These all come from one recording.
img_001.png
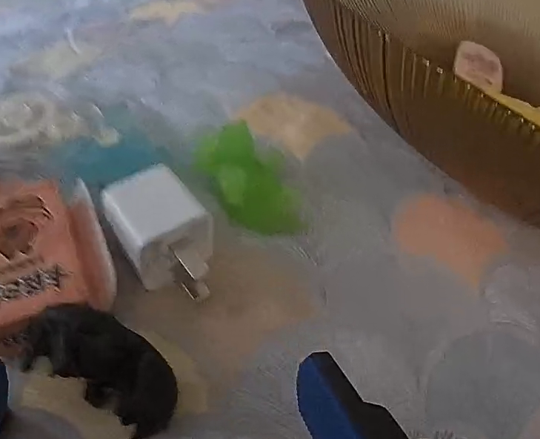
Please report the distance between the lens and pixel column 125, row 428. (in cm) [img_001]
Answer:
I'd estimate 11.7 centimetres.
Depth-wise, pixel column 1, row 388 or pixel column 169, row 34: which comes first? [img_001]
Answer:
pixel column 1, row 388
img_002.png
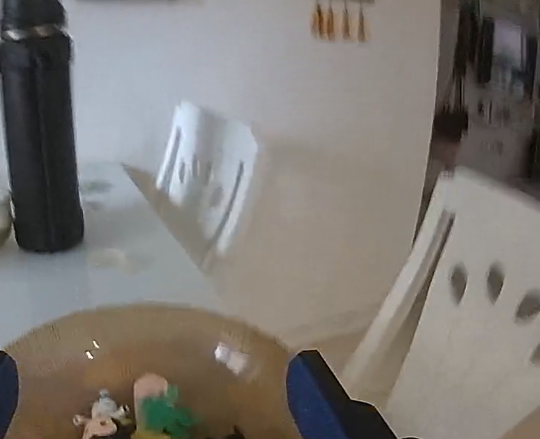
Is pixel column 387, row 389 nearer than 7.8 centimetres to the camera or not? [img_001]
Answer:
no
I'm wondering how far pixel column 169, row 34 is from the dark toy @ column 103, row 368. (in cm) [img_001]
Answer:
Straight line: 22.7 centimetres.
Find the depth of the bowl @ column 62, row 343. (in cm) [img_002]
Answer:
It's 36.2 centimetres away.
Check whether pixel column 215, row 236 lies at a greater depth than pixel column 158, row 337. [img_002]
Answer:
yes
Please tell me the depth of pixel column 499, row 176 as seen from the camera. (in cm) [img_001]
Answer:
The depth is 14.4 centimetres.
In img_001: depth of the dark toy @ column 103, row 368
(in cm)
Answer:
The dark toy @ column 103, row 368 sits about 10.6 centimetres away.
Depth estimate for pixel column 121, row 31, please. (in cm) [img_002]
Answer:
98.2 centimetres, roughly.
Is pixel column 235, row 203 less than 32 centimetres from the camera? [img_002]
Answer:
no
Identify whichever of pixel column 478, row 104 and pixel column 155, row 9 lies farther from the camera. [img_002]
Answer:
My answer is pixel column 478, row 104.
